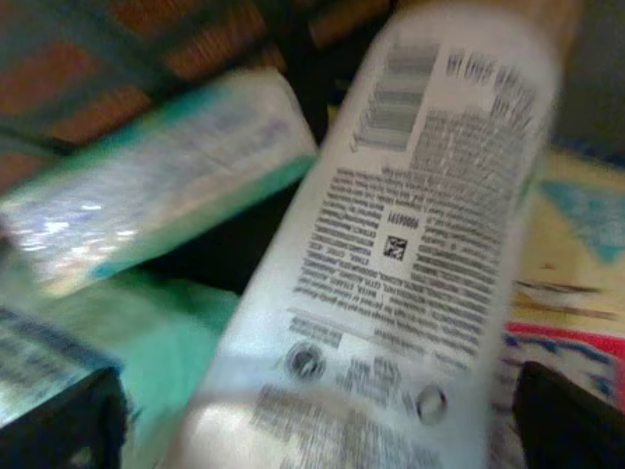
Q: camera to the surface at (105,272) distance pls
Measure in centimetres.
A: 12.8 centimetres
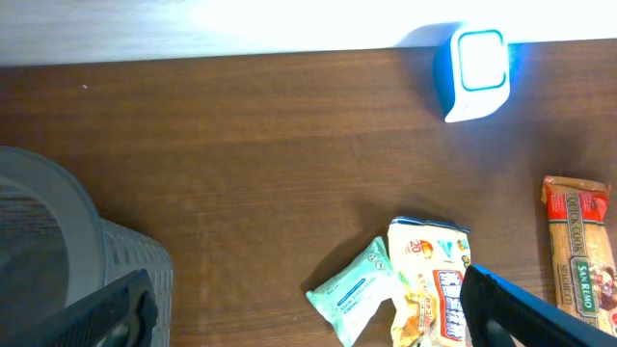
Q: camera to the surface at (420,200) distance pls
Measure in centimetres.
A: 48.2 centimetres
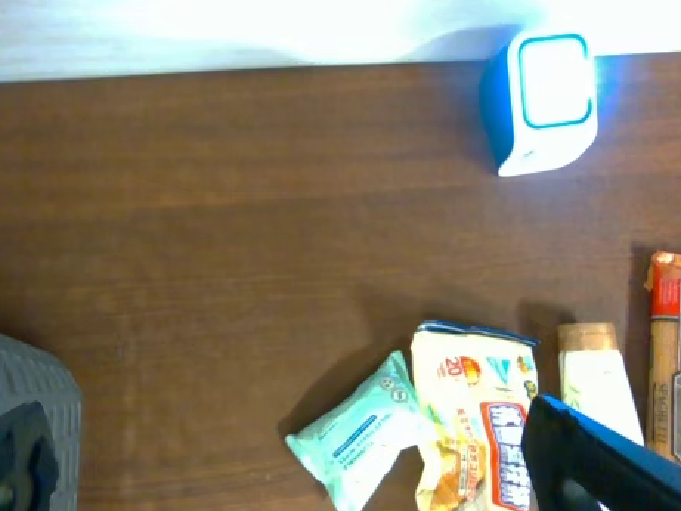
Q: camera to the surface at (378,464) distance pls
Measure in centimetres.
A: 41.6 centimetres
